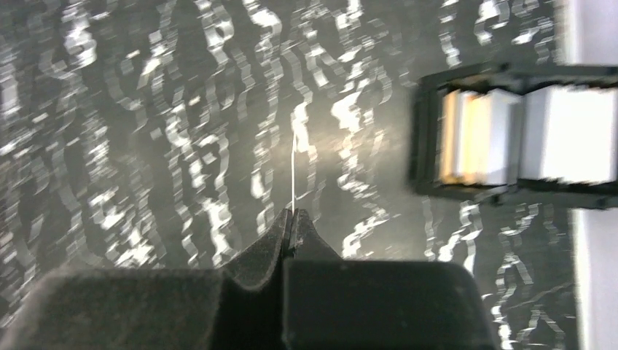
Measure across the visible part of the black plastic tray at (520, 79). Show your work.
True size: about 12.1 cm
Edge pixels: (513, 203), (518, 64)
Size in the image = sqrt((518 - 513)^2 + (203 - 64)^2) = 139 px
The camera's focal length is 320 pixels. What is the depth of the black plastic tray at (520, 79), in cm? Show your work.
Depth = focal length * true size / size in the image = 320 * 12.1 / 139 = 27.9 cm
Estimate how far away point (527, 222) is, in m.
0.349
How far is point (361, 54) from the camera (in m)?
0.350
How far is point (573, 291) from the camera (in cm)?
35.0
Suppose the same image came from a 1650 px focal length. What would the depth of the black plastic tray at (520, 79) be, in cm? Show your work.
Depth = focal length * true size / size in the image = 1650 * 12.1 / 139 = 143.6 cm
